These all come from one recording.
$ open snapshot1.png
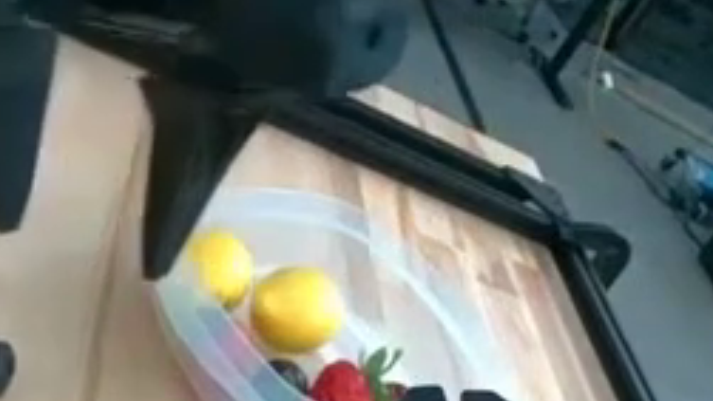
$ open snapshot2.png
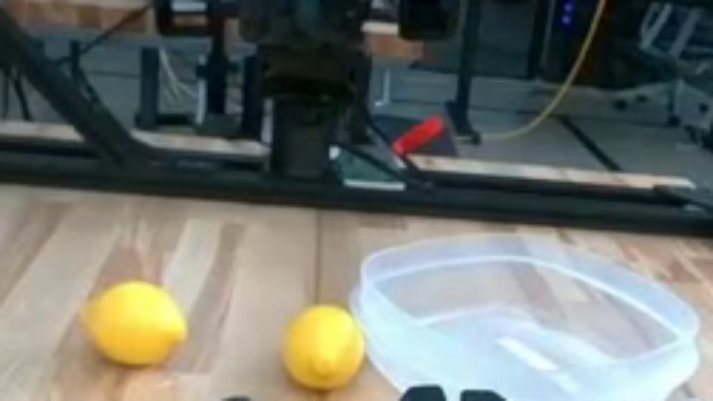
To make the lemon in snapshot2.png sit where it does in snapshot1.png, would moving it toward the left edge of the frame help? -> no
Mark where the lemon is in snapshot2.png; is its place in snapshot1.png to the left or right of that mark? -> right
